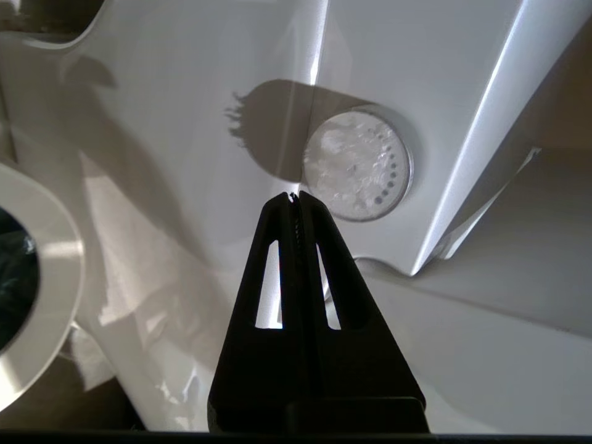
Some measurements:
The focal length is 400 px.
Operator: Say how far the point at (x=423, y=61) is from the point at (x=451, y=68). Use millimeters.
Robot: 9 mm.
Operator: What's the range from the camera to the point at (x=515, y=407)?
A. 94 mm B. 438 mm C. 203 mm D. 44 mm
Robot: C
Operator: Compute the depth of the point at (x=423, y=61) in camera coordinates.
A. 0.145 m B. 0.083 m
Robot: A
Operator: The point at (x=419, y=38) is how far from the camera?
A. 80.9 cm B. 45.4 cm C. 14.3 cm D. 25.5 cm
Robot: C
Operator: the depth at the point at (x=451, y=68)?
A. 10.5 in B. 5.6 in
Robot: B
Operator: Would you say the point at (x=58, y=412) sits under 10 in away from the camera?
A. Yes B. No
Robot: B
